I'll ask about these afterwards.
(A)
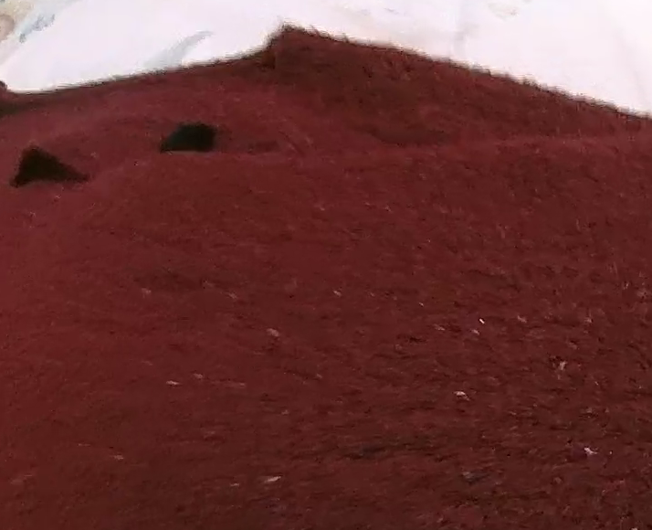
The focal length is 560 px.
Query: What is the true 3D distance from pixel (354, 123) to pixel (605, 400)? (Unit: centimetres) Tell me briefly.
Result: About 11.4 centimetres, straight-line.
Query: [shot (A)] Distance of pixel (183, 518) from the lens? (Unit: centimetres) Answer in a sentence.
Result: Its depth is about 10.9 centimetres.
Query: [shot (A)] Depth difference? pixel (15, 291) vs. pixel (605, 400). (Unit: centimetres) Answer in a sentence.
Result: It's 6.6 centimetres farther away.
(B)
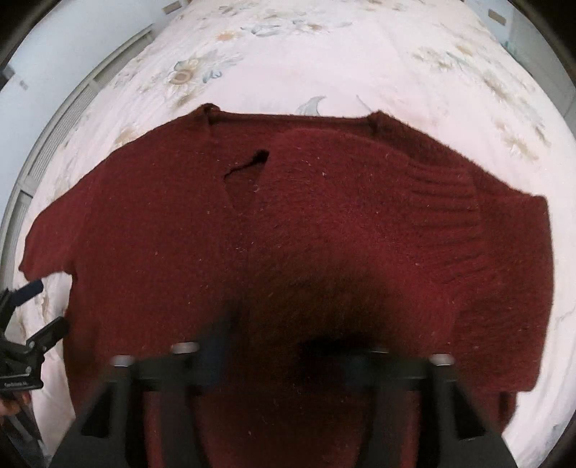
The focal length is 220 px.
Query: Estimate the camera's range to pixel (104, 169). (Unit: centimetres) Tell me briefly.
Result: Depth: 22.1 centimetres.
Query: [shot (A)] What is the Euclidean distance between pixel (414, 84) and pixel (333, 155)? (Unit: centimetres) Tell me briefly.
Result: roughly 3.9 centimetres
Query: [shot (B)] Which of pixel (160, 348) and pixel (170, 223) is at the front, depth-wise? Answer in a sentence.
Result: Pixel (160, 348) is closer to the camera.
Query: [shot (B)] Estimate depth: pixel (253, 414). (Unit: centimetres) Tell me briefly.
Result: About 11.8 centimetres.
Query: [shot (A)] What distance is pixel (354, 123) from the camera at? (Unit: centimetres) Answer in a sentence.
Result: It's roughly 17.7 centimetres from the lens.
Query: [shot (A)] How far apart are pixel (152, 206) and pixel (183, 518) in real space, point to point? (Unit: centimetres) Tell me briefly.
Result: Approximately 9.7 centimetres.
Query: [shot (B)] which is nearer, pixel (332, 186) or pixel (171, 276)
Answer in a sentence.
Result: That would be pixel (332, 186).
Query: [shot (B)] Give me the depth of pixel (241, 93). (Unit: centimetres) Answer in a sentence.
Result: It's 21.7 centimetres away.
